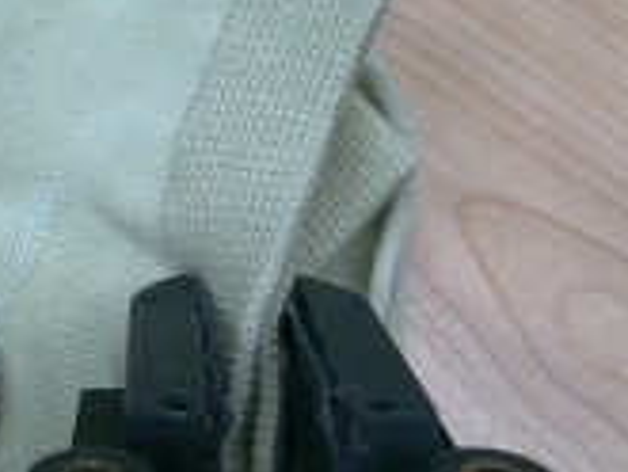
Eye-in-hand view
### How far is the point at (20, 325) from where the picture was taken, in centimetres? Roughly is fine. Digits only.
10

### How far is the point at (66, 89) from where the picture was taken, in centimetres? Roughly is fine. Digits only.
10

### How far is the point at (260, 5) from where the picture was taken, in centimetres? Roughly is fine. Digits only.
10

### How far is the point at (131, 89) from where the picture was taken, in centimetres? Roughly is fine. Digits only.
10

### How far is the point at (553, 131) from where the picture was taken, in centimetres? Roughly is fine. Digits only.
13

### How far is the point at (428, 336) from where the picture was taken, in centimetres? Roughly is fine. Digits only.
12

